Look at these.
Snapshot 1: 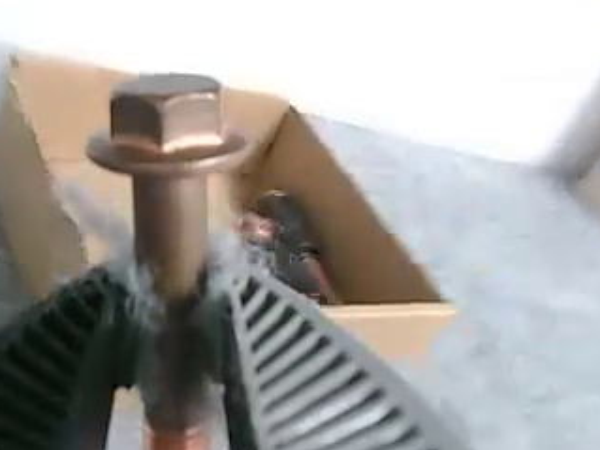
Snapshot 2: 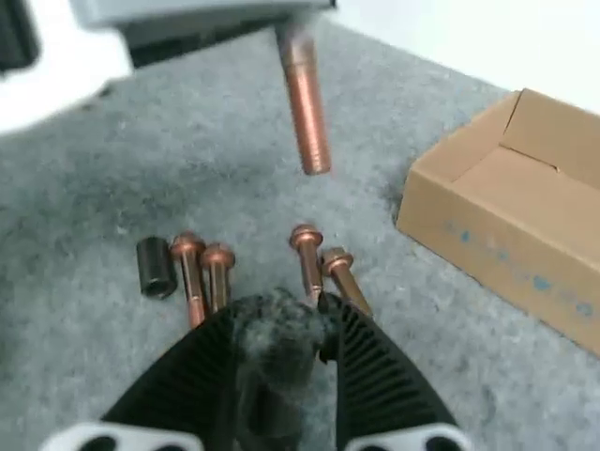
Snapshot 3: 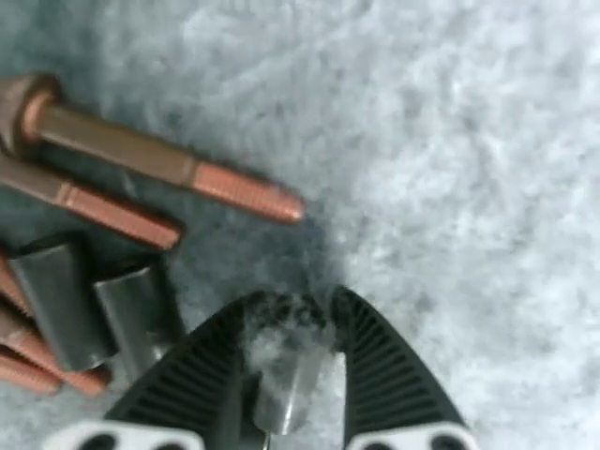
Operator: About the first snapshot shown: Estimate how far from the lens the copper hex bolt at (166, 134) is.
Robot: 0.105 m
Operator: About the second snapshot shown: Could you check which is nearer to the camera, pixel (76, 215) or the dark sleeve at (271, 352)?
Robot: The dark sleeve at (271, 352)
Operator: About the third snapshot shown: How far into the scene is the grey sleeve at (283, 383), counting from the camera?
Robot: 0.106 m
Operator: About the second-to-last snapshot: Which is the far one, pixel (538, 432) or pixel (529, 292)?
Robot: Pixel (529, 292)
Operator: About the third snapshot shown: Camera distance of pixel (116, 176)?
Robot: 0.104 m
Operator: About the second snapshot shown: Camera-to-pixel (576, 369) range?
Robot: 0.215 m
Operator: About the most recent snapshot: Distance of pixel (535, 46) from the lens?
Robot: 0.092 m
